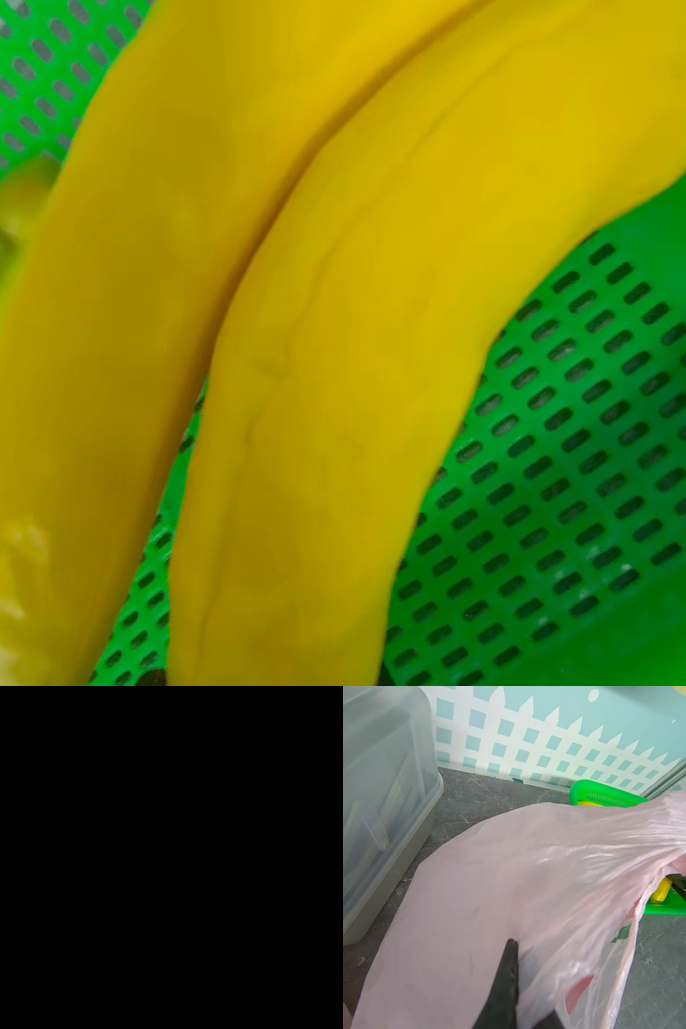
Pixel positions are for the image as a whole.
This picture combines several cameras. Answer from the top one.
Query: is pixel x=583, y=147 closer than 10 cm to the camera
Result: yes
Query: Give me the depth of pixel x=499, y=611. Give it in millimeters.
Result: About 162 mm from the camera.
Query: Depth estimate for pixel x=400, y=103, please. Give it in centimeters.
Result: That's 6.4 cm.
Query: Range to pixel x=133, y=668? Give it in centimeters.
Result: It's 17.4 cm away.
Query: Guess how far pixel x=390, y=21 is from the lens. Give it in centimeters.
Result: Somewhere near 7.0 cm.
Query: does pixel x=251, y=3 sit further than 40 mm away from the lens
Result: yes
